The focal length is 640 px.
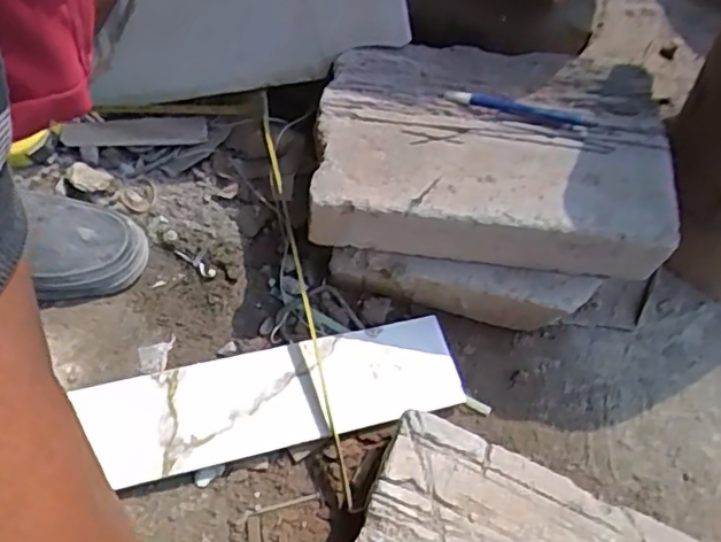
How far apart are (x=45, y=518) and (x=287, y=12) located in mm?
511

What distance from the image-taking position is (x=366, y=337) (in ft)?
1.977

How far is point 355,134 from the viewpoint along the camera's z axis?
54.6 cm

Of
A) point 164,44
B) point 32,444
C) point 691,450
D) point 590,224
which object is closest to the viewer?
point 32,444

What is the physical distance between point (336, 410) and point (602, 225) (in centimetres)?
27.0

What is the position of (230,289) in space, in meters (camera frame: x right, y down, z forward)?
(-0.127, 0.018, 0.629)

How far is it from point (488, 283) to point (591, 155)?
0.138m

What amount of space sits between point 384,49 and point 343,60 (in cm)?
3.8

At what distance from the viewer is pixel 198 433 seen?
54.3 cm

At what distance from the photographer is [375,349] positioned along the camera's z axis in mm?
596

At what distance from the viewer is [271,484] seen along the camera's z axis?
552mm

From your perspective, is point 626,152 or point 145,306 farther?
point 145,306

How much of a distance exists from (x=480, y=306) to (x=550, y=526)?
0.200 metres

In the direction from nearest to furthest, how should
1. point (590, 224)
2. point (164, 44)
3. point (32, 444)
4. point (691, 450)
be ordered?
point (32, 444)
point (590, 224)
point (691, 450)
point (164, 44)

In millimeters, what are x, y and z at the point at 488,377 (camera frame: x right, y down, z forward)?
(121, 100, 607)

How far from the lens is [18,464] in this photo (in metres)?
0.157

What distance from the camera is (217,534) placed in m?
0.526

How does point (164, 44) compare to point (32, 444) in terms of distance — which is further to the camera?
point (164, 44)

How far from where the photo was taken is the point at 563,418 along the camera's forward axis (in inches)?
23.50

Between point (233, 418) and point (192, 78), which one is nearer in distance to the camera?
point (233, 418)

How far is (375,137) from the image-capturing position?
1.781 ft

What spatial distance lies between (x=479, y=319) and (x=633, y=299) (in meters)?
0.155

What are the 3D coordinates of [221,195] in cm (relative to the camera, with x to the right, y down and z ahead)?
(-14.3, -7.7, 66.2)
